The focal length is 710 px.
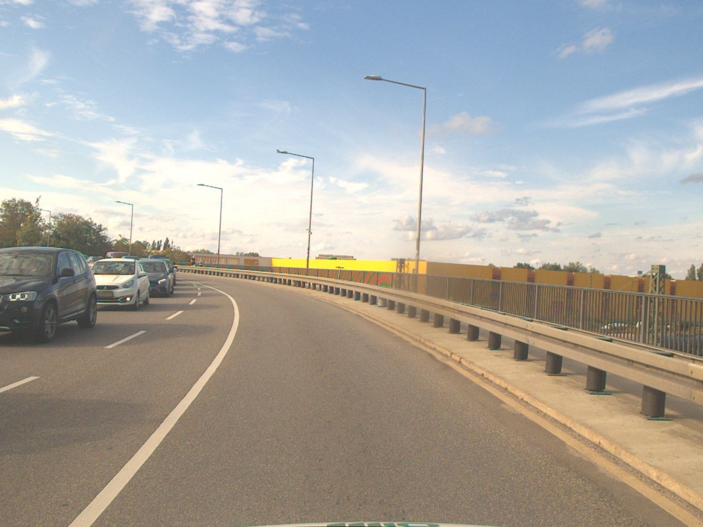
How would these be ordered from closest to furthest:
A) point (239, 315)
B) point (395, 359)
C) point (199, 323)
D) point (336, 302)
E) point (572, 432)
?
point (572, 432)
point (395, 359)
point (199, 323)
point (239, 315)
point (336, 302)

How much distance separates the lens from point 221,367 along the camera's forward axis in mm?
9973

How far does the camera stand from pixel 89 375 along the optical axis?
9283 millimetres

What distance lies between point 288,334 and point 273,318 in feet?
13.9

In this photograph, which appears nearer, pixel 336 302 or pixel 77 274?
pixel 77 274

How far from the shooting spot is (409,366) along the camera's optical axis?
1052 cm

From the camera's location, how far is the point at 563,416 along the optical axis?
701cm

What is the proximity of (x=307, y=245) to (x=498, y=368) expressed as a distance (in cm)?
4030

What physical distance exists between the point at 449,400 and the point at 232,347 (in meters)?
5.52

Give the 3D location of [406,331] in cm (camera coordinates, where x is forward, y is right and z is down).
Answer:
(1575, 121, 143)

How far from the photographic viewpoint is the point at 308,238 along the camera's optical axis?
49.8m

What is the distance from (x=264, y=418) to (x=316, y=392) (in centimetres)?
144

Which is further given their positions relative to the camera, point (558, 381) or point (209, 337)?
point (209, 337)

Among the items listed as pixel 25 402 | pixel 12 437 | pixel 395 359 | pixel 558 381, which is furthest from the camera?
pixel 395 359

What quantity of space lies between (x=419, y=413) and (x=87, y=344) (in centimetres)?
772

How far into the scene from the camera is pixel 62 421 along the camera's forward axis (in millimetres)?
6522

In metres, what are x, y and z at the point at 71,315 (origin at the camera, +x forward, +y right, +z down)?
(13.92, -5.51, 0.97)

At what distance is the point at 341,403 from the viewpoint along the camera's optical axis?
25.3ft

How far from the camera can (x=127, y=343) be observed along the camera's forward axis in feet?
42.1

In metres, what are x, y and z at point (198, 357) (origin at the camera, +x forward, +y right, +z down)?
(11.14, -2.41, 1.40)

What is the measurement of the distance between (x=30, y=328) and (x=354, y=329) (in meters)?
6.89

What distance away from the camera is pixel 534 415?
282 inches

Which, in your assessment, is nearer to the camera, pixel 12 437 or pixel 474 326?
pixel 12 437
